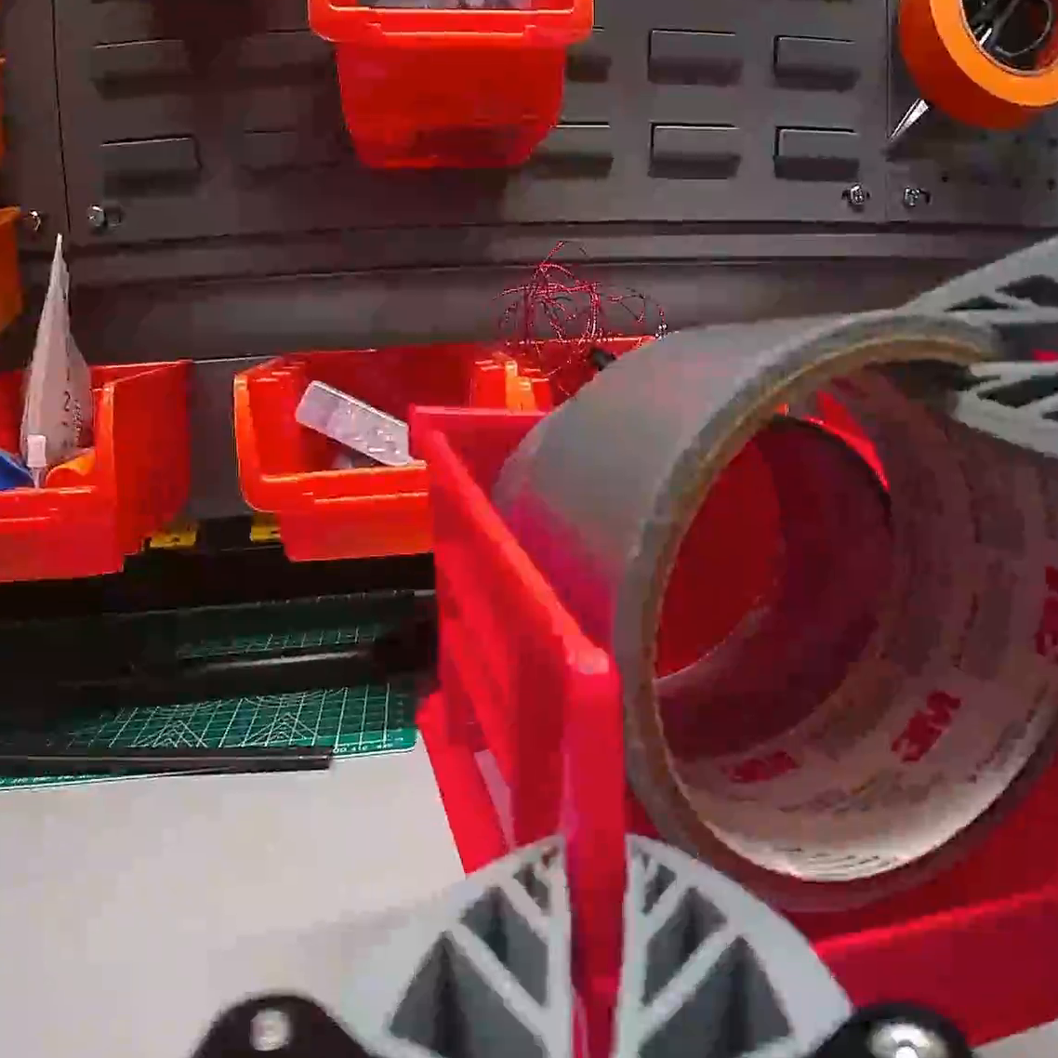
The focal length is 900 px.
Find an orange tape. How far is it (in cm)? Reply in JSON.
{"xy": [944, 58], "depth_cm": 45.4}
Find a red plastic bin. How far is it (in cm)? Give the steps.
Location: (448, 89)
Edges: (335, 45), (567, 48)
Size in the image = sqrt((567 - 335)**2 + (48 - 45)**2) = 232 px
Real size ~ 8.6 cm
Distance from the camera = focal length * real size / size in the image = 900 * 8.6 / 232 = 33.4 cm
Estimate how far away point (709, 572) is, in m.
0.200
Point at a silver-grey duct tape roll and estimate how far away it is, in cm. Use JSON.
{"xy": [828, 800], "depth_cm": 15.8}
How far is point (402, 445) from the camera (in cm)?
36.0
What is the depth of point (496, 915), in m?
0.099
